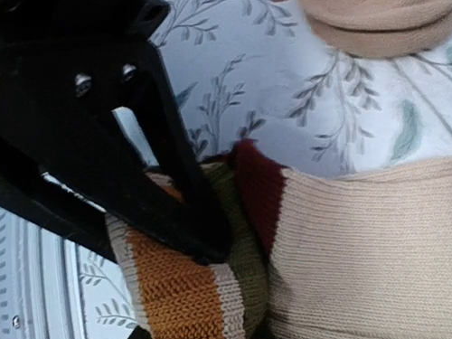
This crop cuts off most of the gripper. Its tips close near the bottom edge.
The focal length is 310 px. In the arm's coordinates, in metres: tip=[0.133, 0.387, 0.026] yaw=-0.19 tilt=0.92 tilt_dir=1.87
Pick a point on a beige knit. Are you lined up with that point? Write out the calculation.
Beige knit: pixel (377, 259)
Spot straight below the gripper: (200, 334)
Error right in the image ≈ 0.057 m
Error up in the image ≈ 0.020 m
Image right, in the arm's axes = (cos(yaw), sin(yaw)) = (cos(-0.19), sin(-0.19)) = (0.982, -0.189)
Image up, in the arm's axes = (-sin(yaw), cos(yaw)) = (0.189, 0.982)
Move = error right · image right + error up · image up = 0.057 · (0.982, -0.189) + 0.020 · (0.189, 0.982) = (0.060, 0.009) m
Target = tip + move = (0.133, 0.387) + (0.060, 0.009) = (0.193, 0.396) m
Length of the move = √(0.060² + 0.009²) = 0.061 m
Lined up (within 0.02 m)? 0.061 ≥ 0.02, so no
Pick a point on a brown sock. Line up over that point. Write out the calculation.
Brown sock: pixel (372, 9)
Spot straight below the gripper: (200, 334)
Error right in the image ≈ 0.079 m
Error up in the image ≈ 0.108 m
Image right, in the arm's axes = (cos(yaw), sin(yaw)) = (cos(-0.19), sin(-0.19)) = (0.982, -0.189)
Image up, in the arm's axes = (-sin(yaw), cos(yaw)) = (0.189, 0.982)
Move = error right · image right + error up · image up = 0.079 · (0.982, -0.189) + 0.108 · (0.189, 0.982) = (0.098, 0.091) m
Target = tip + move = (0.133, 0.387) + (0.098, 0.091) = (0.231, 0.478) m
Length of the move = √(0.098² + 0.091²) = 0.134 m
Lined up before moving (within 0.02 m)? 0.134 ≥ 0.02, so no
